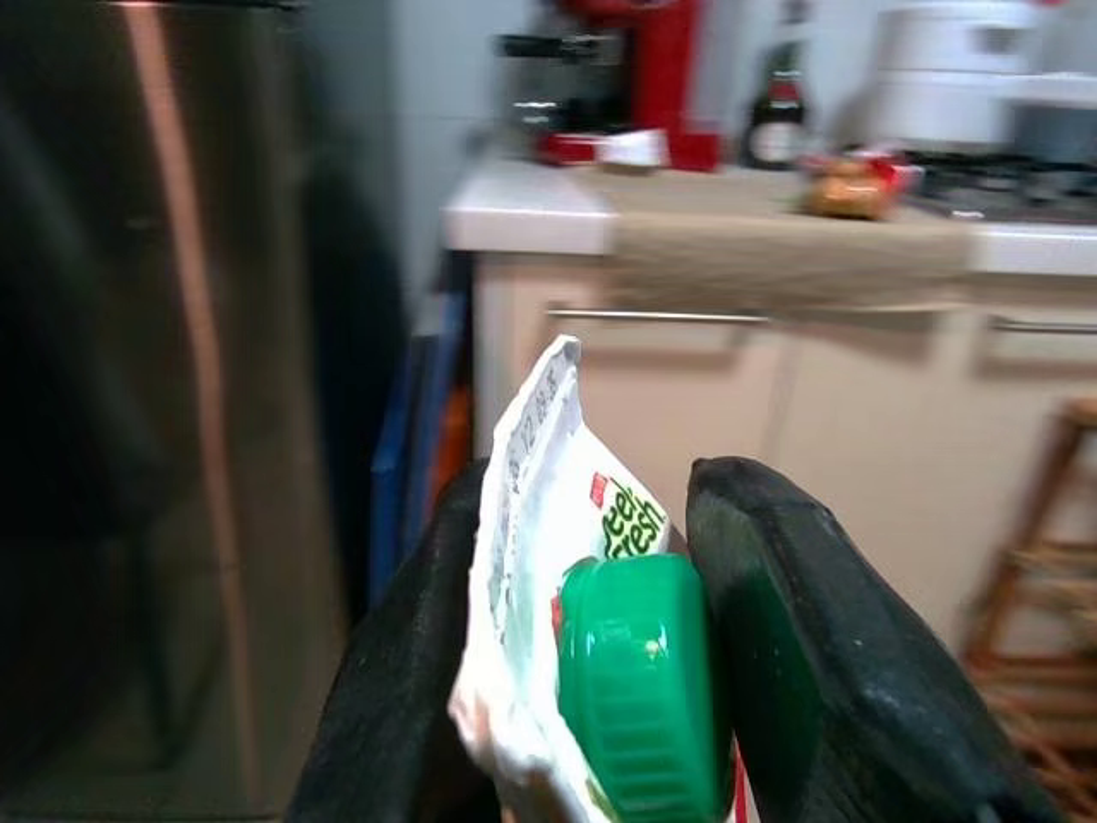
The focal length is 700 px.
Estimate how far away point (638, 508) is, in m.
0.10
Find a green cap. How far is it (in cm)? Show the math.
Pixel: (583, 636)
Opposite edges: (559, 688), (712, 688)
Span in pixels = 712 - 559 = 153 px
True span ≈ 1.6 cm
Distance from the camera = focal length * true span / span in pixels = 700 * 1.6 / 153 = 7.3 cm
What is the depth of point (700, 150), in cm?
89.6
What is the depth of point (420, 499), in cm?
60.3
